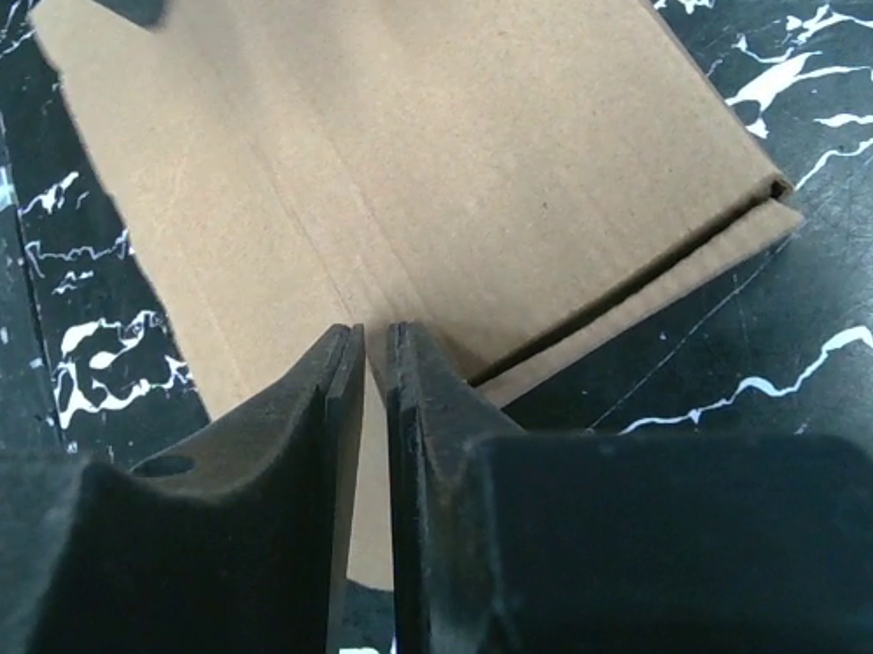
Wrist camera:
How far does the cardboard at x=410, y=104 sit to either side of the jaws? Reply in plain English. Probably 0.9 centimeters right.
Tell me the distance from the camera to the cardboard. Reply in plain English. I'd estimate 15.3 centimeters.
